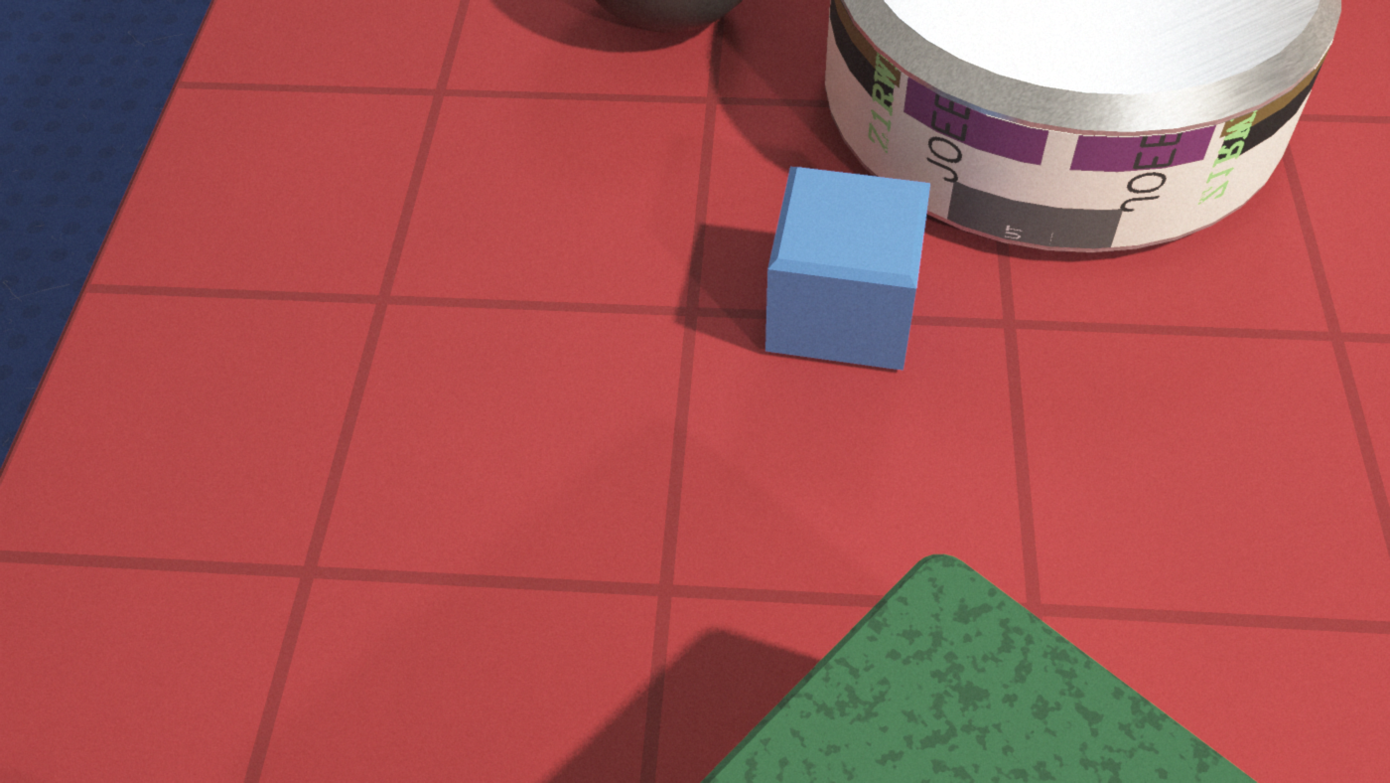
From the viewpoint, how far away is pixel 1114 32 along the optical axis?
215mm

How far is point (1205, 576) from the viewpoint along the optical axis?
19.6cm

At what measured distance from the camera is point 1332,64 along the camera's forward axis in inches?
10.30

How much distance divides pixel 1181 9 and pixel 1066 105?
0.030 m

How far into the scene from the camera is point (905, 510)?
0.204 meters

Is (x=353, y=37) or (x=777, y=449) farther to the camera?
(x=353, y=37)

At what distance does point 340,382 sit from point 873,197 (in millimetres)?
91

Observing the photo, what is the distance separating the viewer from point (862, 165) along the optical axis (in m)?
0.248

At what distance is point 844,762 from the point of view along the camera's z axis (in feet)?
0.464

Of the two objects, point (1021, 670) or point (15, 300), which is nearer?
point (1021, 670)

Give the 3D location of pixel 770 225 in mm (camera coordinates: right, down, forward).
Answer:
(13, -29, 240)

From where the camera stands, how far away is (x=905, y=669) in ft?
0.484

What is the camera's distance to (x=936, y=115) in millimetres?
218

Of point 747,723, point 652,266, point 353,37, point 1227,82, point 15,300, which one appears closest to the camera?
point 747,723

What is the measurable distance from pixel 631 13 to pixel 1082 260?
9.5 centimetres

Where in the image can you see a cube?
[845, 267]

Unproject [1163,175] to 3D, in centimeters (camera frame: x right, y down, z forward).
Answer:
(7.4, -3.4, 21.5)

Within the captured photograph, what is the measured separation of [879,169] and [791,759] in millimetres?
125
